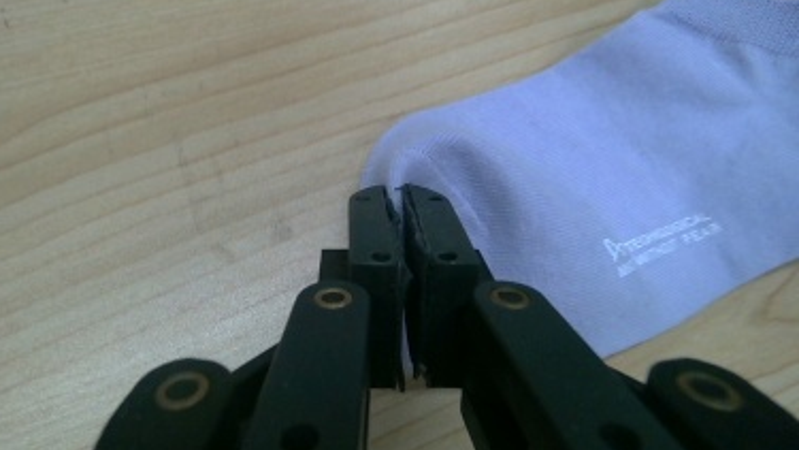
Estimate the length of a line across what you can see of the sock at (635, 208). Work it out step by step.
Physical size: about 8.2 cm
Endpoints: (566, 61), (687, 317)
Size in the image = sqrt((687 - 566)^2 + (317 - 61)^2) = 283 px
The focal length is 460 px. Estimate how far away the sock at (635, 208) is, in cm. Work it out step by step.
Distance = focal length * physical size / size in the image = 460 * 8.2 / 283 = 13.3 cm
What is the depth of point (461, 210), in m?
0.113
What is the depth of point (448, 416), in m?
0.112
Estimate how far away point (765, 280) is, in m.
0.119
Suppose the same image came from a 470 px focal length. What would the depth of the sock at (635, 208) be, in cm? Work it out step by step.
Distance = focal length * physical size / size in the image = 470 * 8.2 / 283 = 13.6 cm
